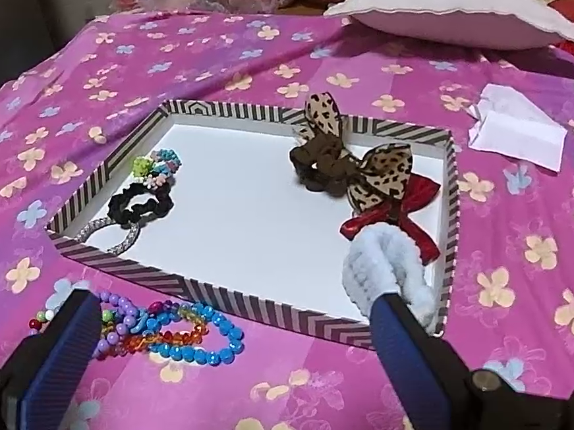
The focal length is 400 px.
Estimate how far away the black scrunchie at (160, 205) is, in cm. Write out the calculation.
Physical size ≈ 6.2 cm
Edges: (108, 212), (169, 193)
Apparent size = √((169 − 108)² + (212 − 193)²) = 64 px
Depth = focal length × physical size ÷ apparent size = 400 × 6.2 ÷ 64 = 38.8 cm
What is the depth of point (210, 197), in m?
0.39
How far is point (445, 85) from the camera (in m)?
0.49
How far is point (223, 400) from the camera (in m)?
0.24
